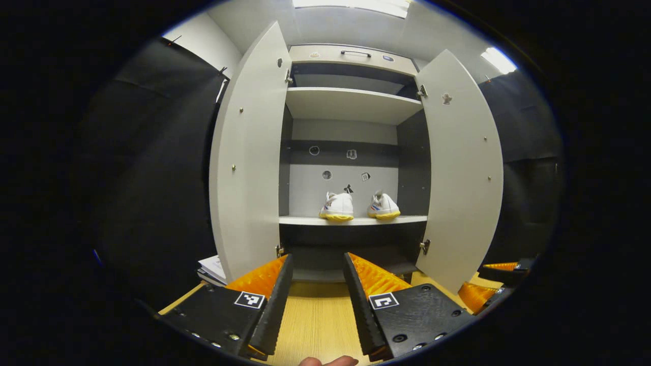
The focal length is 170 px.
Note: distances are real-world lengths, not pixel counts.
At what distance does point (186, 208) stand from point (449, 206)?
3.406 feet

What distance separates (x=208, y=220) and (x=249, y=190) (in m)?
0.733

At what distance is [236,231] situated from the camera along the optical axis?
19.9 centimetres

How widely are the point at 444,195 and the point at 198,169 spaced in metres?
1.030

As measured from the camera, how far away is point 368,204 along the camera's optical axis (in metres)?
0.670

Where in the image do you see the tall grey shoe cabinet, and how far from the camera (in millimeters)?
[351,104], 485 millimeters

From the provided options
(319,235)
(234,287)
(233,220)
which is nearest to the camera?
(234,287)

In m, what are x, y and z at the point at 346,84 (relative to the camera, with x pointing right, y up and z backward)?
(0.086, 0.459, -0.523)

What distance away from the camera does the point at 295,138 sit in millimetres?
644

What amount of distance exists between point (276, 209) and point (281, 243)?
12.8 cm

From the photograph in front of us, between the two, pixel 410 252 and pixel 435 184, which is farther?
pixel 410 252

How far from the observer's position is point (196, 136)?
2.023ft

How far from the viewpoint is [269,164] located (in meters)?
0.334

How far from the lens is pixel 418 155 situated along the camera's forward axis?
1.574 ft

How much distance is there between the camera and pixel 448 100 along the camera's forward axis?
0.901 ft

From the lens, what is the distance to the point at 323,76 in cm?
47.8

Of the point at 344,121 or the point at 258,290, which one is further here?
the point at 344,121

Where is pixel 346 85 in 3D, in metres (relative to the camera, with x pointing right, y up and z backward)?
(0.090, 0.460, -0.535)
